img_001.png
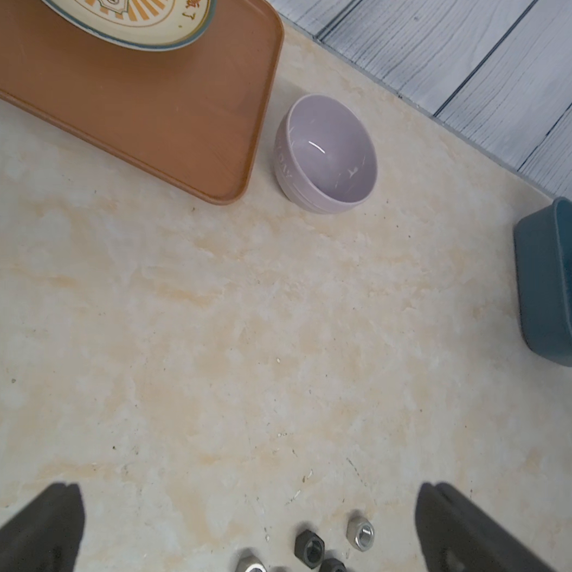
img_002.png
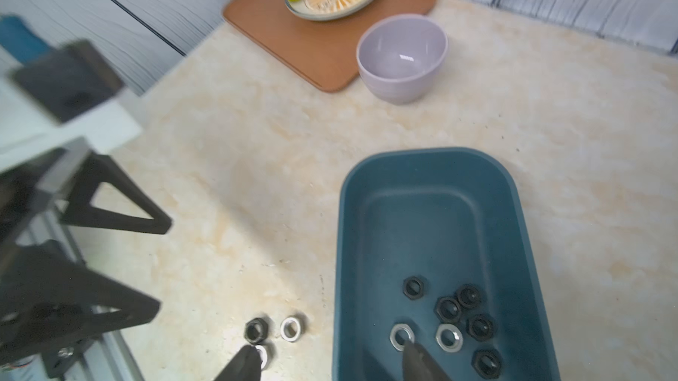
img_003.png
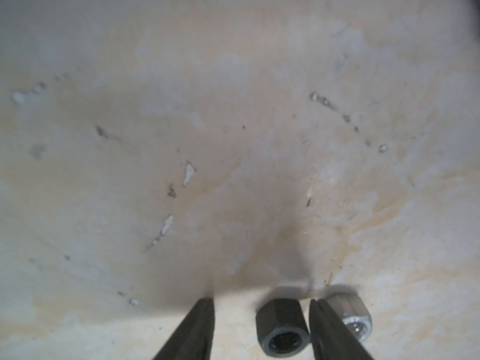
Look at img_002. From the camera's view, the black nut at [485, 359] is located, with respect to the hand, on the right.
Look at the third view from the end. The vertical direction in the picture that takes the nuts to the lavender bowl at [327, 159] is up.
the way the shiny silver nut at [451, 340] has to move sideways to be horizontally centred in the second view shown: left.
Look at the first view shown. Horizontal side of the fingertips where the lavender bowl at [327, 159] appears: right
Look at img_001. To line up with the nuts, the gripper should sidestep right.
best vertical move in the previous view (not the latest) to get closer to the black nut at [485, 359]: down
